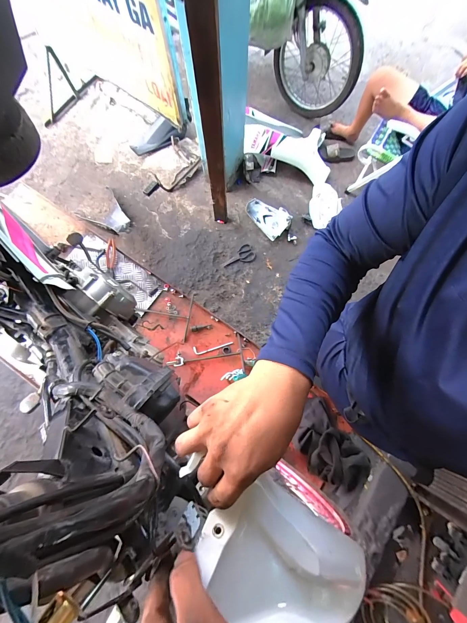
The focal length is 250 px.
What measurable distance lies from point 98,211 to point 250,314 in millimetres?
1114

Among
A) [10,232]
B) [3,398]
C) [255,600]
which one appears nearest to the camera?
[255,600]

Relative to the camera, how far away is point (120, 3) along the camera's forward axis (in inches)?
33.99

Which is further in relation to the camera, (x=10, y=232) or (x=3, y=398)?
(x=3, y=398)

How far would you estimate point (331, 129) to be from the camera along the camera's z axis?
1657 millimetres

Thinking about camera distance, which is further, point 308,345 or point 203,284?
point 203,284

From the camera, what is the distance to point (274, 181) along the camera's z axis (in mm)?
1623

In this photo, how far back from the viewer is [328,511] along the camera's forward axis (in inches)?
26.03

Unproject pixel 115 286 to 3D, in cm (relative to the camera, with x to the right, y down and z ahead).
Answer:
(-30.5, -6.5, 65.2)

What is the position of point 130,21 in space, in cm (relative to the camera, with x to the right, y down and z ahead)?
(-37.5, -105.0, 91.5)

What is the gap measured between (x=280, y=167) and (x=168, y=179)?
71.7 cm

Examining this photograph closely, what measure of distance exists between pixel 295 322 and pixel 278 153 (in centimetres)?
162.5

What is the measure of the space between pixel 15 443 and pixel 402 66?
11.063 feet

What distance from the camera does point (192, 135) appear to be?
1637mm

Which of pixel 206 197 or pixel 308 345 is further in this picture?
pixel 206 197

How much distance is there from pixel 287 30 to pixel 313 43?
0.606 ft

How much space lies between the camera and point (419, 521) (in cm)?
140.4

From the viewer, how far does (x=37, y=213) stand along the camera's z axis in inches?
41.77

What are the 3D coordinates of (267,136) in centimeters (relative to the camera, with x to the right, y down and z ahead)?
(19.9, -103.2, 148.8)

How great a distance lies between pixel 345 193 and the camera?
5.286 feet

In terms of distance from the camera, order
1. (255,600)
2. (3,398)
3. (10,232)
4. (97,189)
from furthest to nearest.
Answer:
1. (97,189)
2. (3,398)
3. (10,232)
4. (255,600)

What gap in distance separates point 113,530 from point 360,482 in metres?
0.963

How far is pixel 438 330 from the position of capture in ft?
0.735
